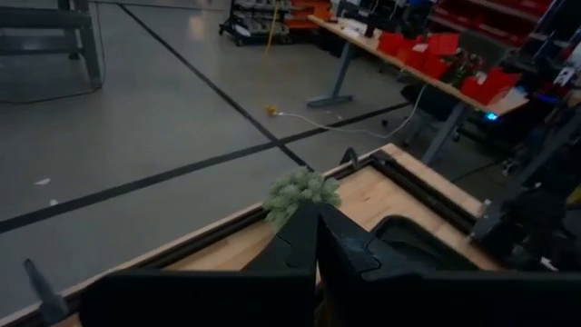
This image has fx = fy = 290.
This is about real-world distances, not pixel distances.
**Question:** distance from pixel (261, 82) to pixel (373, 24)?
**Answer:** ~1.30 m

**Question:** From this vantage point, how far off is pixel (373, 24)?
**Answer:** ~2.63 m

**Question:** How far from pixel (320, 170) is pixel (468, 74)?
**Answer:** ~1.22 m

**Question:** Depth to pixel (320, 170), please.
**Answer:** ~2.28 m

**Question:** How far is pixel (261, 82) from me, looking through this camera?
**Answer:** ~3.29 m

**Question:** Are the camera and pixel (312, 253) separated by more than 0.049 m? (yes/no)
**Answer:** yes

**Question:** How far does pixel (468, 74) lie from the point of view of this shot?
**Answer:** ~1.97 m

